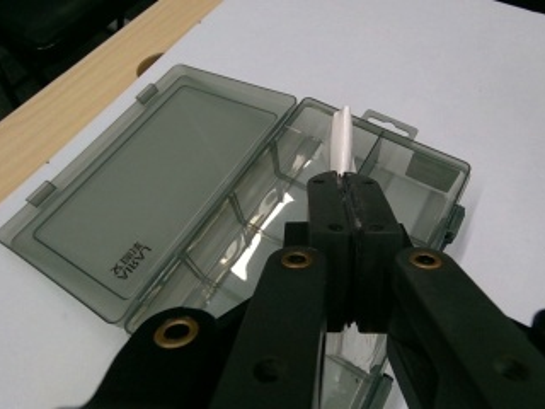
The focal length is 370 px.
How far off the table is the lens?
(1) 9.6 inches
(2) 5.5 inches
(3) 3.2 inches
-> (1) 9.6 inches
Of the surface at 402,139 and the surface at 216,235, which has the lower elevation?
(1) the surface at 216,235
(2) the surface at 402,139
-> (1) the surface at 216,235
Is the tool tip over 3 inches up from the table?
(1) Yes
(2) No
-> (1) Yes
